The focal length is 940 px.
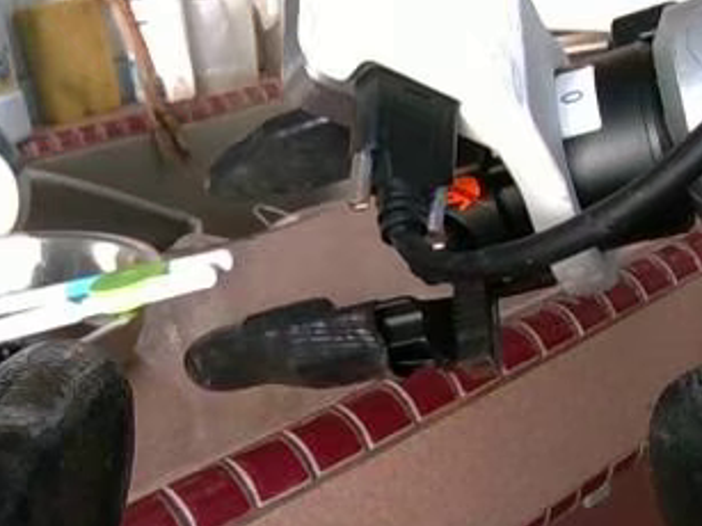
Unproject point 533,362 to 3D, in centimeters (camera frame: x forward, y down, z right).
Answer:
(30.5, 3.3, 6.1)

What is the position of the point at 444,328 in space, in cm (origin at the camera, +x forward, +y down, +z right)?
(22.0, 1.6, 2.2)

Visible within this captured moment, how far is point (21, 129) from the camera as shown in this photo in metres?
0.667

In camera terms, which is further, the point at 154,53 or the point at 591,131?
the point at 154,53

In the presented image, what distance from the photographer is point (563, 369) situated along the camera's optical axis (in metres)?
0.315

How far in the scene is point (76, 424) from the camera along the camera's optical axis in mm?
82

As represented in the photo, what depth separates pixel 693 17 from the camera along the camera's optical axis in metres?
0.201

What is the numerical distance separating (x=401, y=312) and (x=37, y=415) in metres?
0.147

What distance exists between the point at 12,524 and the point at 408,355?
0.160 meters

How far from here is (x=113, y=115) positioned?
74.3 cm

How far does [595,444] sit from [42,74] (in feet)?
1.797

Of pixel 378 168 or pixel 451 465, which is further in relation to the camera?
pixel 451 465

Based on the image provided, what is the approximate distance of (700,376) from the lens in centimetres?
9.6

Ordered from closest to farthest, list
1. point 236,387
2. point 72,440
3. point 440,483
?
point 72,440, point 236,387, point 440,483

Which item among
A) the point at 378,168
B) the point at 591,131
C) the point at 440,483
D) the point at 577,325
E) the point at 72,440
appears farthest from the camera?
the point at 577,325

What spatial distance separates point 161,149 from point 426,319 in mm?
553

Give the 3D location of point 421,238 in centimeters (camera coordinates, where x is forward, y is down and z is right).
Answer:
(17.0, -0.4, 1.3)

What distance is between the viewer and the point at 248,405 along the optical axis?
0.896 feet

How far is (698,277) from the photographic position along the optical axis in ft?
1.190

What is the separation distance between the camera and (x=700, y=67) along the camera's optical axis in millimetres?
194

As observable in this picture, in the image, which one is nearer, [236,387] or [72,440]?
[72,440]
